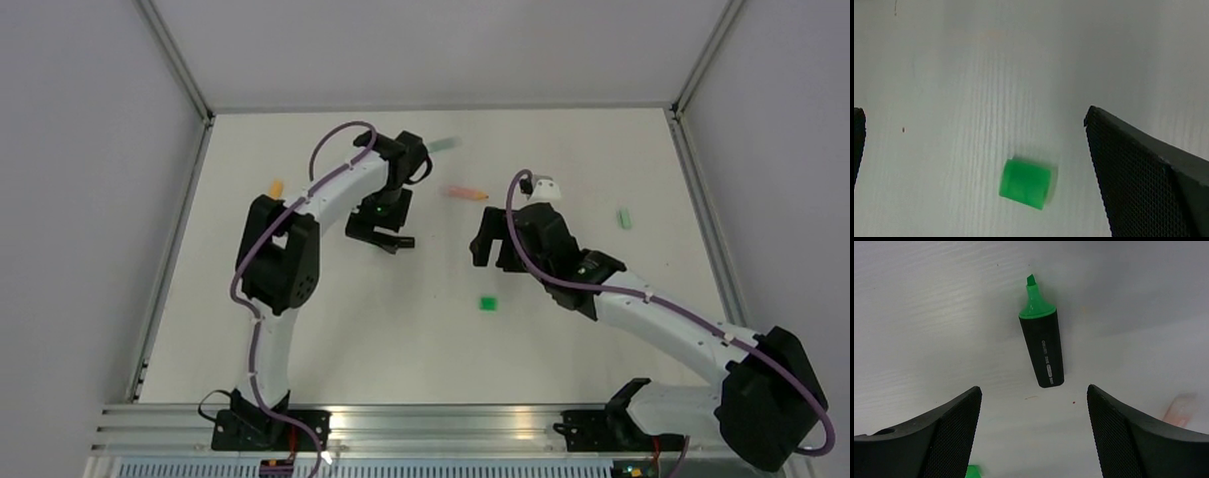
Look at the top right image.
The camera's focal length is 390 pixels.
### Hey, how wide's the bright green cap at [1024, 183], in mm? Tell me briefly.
32 mm

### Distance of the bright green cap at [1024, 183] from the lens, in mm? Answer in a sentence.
The bright green cap at [1024, 183] sits about 260 mm away.

